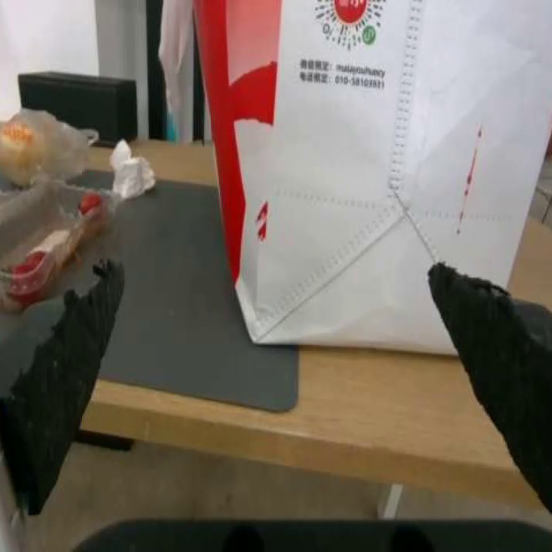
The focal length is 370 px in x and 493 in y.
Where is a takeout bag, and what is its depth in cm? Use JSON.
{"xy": [371, 152], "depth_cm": 25.7}
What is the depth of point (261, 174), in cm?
27.2
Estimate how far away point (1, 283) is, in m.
0.298
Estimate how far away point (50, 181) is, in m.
0.452
